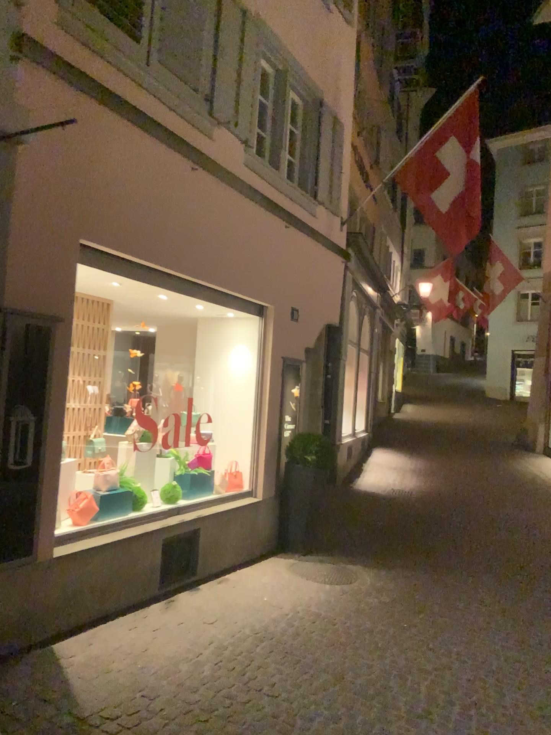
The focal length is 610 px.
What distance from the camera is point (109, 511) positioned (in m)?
4.96

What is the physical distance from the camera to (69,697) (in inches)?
129

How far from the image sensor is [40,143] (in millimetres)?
3869

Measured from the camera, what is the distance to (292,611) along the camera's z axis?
4934 mm

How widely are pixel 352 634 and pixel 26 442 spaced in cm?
279

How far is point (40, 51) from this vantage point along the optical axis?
3.78 metres

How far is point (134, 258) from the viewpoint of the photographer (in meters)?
4.63

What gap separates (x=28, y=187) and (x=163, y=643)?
122 inches

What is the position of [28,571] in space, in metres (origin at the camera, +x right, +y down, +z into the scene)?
(-1.53, 1.31, 3.81)

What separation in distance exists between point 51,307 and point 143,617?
7.75 feet

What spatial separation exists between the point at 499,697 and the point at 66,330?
3770mm

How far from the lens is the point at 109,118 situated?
14.5 ft

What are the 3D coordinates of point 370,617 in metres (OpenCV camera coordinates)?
(0.78, 2.10, 4.99)

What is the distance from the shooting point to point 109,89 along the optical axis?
4395 millimetres

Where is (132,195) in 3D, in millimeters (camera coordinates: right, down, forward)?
(-1073, -1238, 4621)

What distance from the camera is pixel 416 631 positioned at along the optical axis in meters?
4.85

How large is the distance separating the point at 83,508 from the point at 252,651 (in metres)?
1.66
